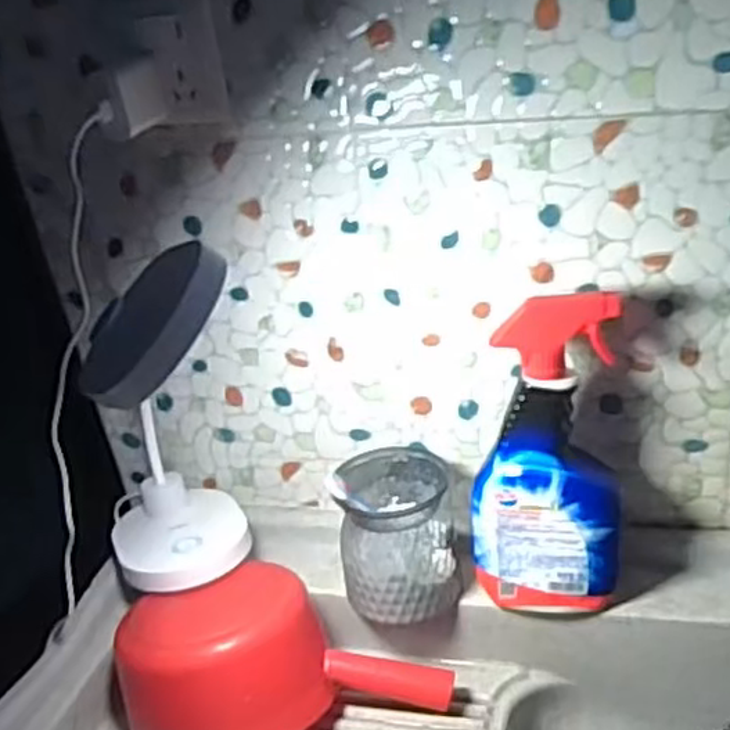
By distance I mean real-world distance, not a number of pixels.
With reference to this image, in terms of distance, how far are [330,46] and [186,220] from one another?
0.612 ft

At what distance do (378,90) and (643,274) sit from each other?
242 millimetres

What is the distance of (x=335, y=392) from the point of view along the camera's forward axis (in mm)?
817

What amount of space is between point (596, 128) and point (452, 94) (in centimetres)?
10.7

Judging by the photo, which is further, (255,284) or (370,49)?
(255,284)

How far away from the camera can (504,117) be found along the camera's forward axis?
669 mm

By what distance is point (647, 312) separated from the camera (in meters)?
0.703

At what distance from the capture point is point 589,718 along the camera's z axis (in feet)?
2.555

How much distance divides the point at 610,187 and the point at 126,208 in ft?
1.307

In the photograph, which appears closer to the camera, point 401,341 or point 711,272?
point 711,272

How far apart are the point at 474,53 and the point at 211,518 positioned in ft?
1.490

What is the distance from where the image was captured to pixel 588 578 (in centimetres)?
71.3

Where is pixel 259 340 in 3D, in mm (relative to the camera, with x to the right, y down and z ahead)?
(-92, -18, 810)

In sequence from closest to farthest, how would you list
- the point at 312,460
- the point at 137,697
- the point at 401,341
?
the point at 137,697 → the point at 401,341 → the point at 312,460

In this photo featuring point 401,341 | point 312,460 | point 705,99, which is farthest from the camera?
point 312,460

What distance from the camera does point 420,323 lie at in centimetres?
75.8

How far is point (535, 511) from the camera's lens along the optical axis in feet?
2.313

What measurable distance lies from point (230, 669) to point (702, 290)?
46.5cm

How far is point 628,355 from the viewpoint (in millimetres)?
721

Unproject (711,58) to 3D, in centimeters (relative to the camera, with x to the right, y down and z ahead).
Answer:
(23.2, -20.0, 61.2)

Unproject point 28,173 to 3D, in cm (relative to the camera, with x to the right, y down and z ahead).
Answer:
(-27.9, -15.4, 78.9)

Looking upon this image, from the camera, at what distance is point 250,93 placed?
0.711m
